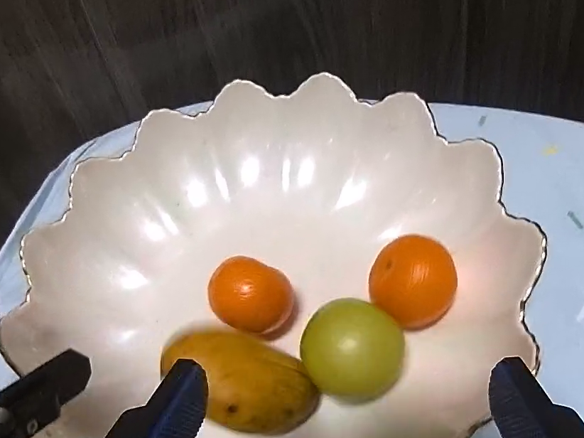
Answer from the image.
Operator: Looking at the frame, which way is the green fruit @ [350, 343] from the white scalloped bowl @ [307, 180], up or down?
Robot: down
Operator: Quick one: is the green fruit @ [350, 343] farther from the lens than the white scalloped bowl @ [307, 180], or closer?
Robot: closer
Operator: Can you confirm whether the green fruit @ [350, 343] is wider than 2 cm?
Robot: yes
